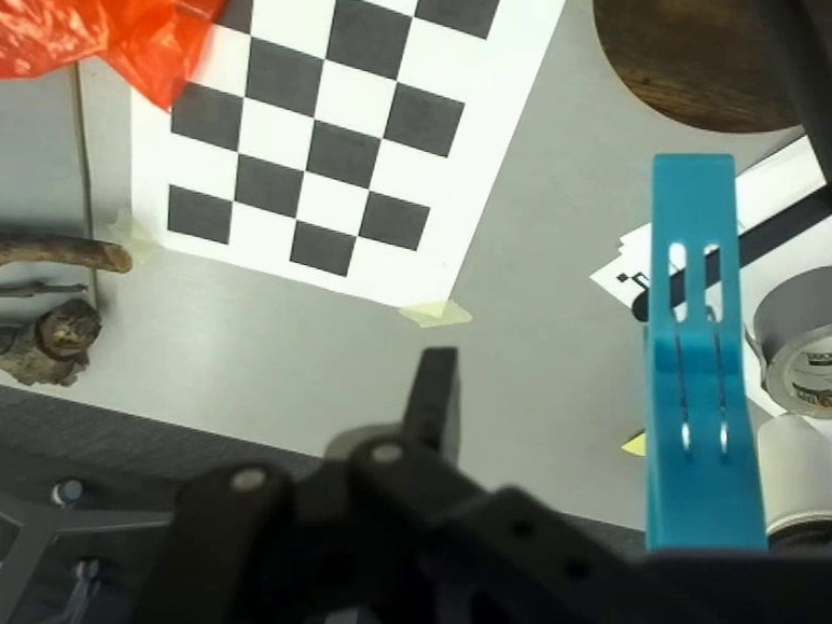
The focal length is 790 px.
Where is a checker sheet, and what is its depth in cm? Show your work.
Location: (351, 99)
Endpoints: (211, 39), (505, 153)
Span in the image = sqrt((505 - 211)**2 + (153 - 39)**2) = 315 px
Physical span ~ 17.4 cm
Distance from the camera = focal length * physical span / span in the image = 790 * 17.4 / 315 = 43.6 cm
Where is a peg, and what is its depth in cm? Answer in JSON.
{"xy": [703, 369], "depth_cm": 18.7}
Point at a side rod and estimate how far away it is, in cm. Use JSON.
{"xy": [786, 226], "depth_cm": 25.3}
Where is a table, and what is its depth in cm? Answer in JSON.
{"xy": [567, 261], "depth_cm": 52.5}
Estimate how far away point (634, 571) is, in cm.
8.5
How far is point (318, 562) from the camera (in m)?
0.113
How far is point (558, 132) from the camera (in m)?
0.457
